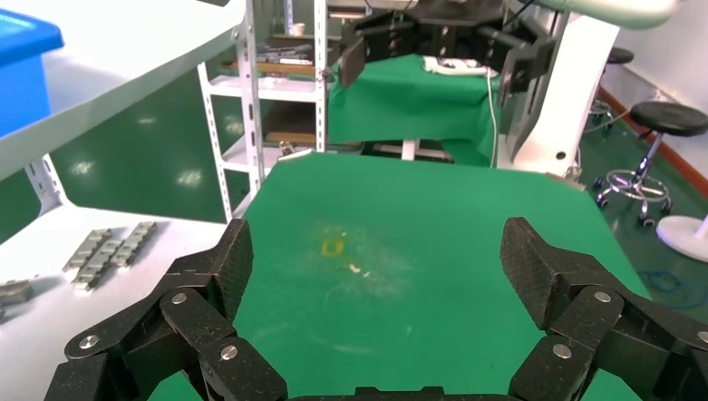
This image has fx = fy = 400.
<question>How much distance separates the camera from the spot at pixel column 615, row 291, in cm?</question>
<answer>10.8</answer>
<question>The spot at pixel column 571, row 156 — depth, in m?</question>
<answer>2.002</answer>
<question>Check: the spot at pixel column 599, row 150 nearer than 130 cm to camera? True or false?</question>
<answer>False</answer>
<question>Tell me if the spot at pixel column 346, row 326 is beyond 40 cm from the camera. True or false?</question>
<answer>True</answer>
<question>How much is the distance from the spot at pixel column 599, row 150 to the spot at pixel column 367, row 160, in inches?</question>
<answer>107.6</answer>
